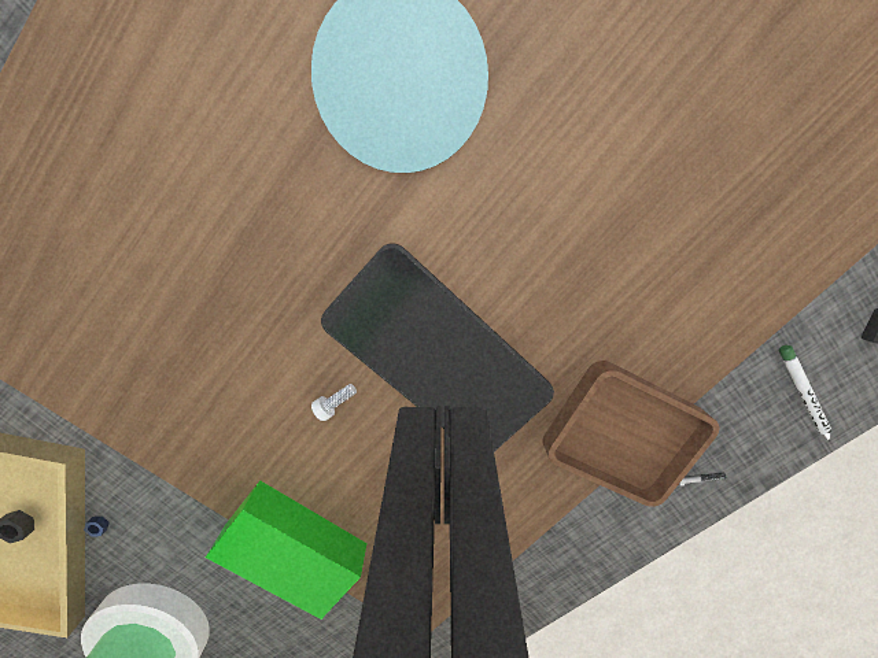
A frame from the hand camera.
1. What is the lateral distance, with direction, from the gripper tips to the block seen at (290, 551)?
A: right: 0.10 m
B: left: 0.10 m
B: left: 0.10 m
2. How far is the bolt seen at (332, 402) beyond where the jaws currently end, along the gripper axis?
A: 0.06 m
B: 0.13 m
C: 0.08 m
B: 0.13 m
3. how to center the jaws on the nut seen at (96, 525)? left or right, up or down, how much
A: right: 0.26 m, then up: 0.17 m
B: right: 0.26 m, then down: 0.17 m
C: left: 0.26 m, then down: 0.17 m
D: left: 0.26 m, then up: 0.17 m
C: left: 0.26 m, then down: 0.17 m
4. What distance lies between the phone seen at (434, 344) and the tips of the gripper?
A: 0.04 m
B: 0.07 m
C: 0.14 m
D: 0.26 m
C: 0.14 m
